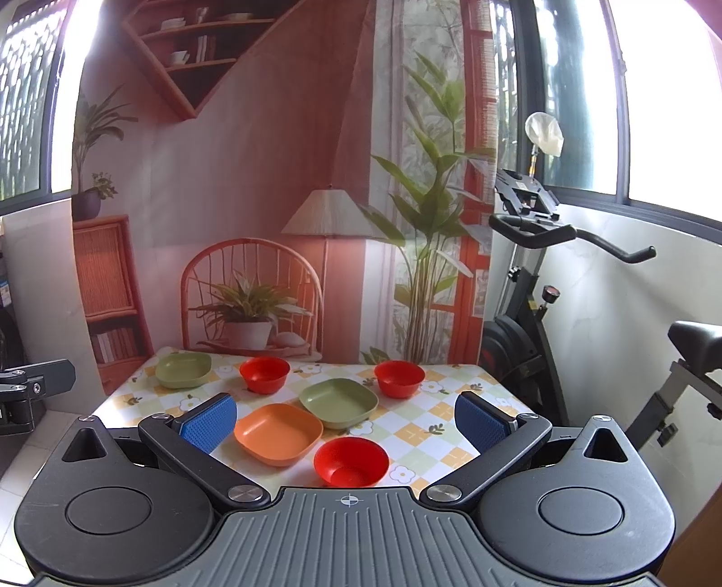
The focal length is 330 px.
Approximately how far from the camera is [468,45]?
72.5 cm

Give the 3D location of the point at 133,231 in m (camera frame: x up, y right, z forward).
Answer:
(0.228, -0.581, 0.779)

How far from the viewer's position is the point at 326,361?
40.70 inches

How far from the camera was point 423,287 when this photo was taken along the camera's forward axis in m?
0.972

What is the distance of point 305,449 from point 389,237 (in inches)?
23.52

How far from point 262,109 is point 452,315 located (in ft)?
2.623

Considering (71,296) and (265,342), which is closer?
(265,342)

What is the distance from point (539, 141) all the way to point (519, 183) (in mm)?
395

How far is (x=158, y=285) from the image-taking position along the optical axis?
0.859 meters

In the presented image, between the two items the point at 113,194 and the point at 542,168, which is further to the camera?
the point at 542,168

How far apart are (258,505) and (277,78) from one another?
3.032 feet

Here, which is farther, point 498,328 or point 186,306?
point 498,328

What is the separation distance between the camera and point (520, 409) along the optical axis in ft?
2.334

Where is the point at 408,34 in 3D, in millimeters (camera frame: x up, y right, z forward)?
(792, 180, 696)

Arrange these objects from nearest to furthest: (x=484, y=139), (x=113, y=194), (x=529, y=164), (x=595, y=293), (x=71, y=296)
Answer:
(x=113, y=194) → (x=484, y=139) → (x=595, y=293) → (x=71, y=296) → (x=529, y=164)

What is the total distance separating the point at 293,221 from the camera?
0.853 meters

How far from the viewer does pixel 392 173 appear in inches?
33.24

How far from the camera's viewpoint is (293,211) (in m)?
0.844

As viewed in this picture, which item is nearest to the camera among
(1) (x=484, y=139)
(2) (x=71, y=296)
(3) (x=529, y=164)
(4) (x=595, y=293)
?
(1) (x=484, y=139)

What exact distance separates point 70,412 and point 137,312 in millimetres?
981

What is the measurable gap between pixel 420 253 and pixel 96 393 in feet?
4.961

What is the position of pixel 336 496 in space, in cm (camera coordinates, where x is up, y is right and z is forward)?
(-3.4, -0.2, 5.7)

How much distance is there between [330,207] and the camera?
0.853 m
